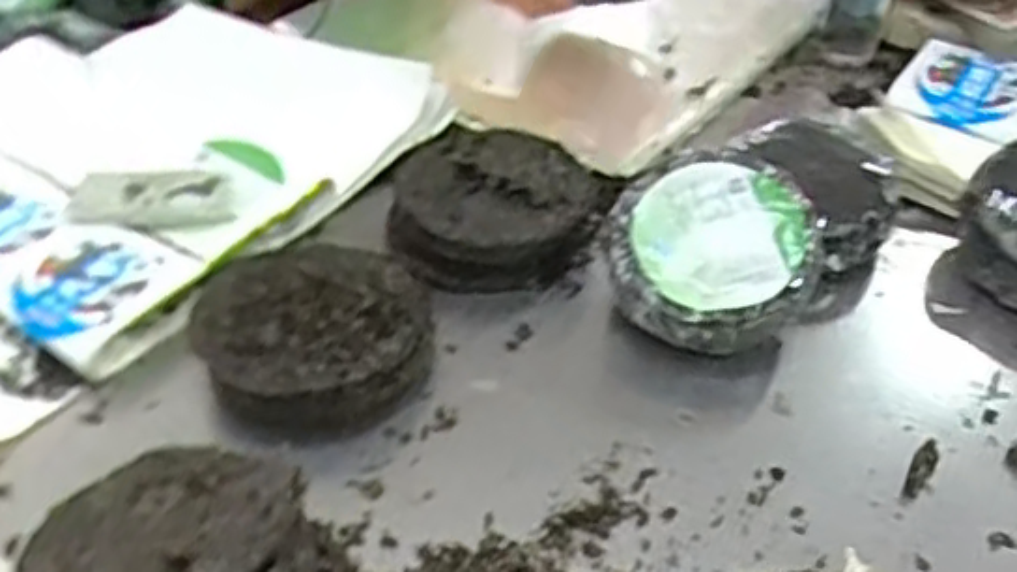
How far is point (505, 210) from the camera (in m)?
1.100
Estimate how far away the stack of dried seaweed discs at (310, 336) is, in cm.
96.5
